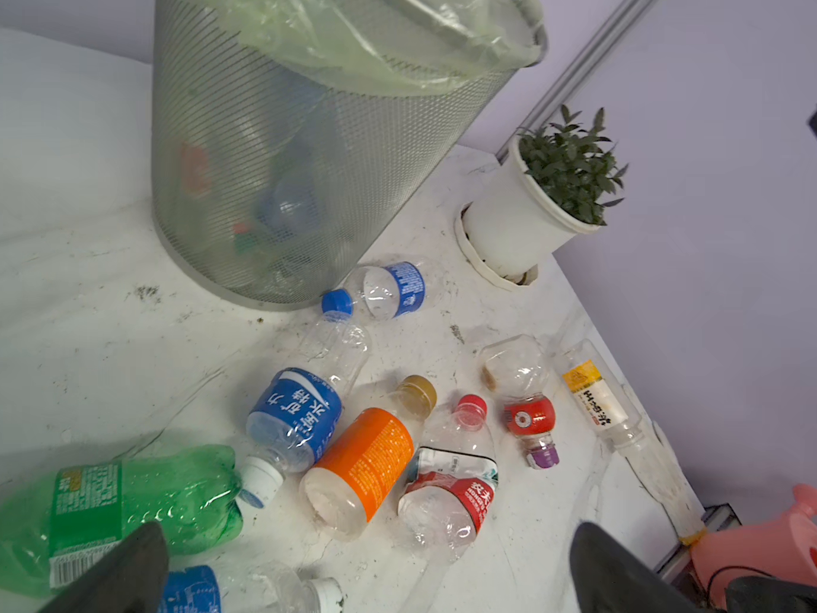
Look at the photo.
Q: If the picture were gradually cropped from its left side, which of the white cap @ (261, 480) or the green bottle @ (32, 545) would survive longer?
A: The white cap
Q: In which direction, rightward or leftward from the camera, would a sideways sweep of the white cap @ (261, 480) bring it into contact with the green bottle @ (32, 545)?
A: Leftward
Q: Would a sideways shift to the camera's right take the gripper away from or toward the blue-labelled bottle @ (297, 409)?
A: Away from
